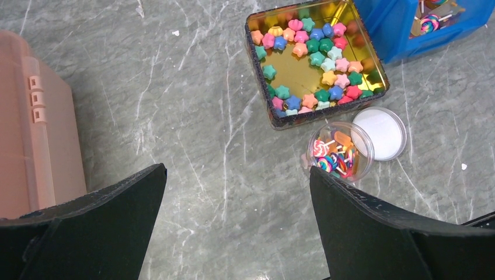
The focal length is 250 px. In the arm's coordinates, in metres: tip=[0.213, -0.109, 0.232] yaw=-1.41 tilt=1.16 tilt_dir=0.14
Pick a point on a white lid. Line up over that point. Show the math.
White lid: at (377, 119)
Where the gripper would land: (236, 194)
Offset right in the image ≈ 0.218 m
Offset up in the image ≈ 0.116 m
Image right, in the arm's axes = (cos(yaw), sin(yaw)) = (cos(-1.41), sin(-1.41)) = (0.160, -0.987)
Image up, in the arm's axes = (-sin(yaw), cos(yaw)) = (0.987, 0.160)
Move = offset right × image right + offset up × image up = 0.218 × (0.160, -0.987) + 0.116 × (0.987, 0.160) = (0.149, -0.197) m
New position = tip + move = (0.213, -0.109) + (0.149, -0.197) = (0.362, -0.306) m
Distance to move = √(0.149² + (-0.197)²) = 0.247 m
Already lined up (within 0.02 m)? 0.247 ≥ 0.02, so no
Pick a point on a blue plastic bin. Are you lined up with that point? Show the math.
Blue plastic bin: at (387, 14)
Where the gripper would land: (236, 194)
Offset right in the image ≈ 0.210 m
Offset up in the image ≈ 0.248 m
Image right, in the arm's axes = (cos(yaw), sin(yaw)) = (cos(-1.41), sin(-1.41)) = (0.160, -0.987)
Image up, in the arm's axes = (-sin(yaw), cos(yaw)) = (0.987, 0.160)
Move = offset right × image right + offset up × image up = 0.210 × (0.160, -0.987) + 0.248 × (0.987, 0.160) = (0.278, -0.168) m
New position = tip + move = (0.213, -0.109) + (0.278, -0.168) = (0.491, -0.277) m
Distance to move = √(0.278² + (-0.168)²) = 0.325 m
Lined up (within 0.02 m)? 0.325 ≥ 0.02, so no
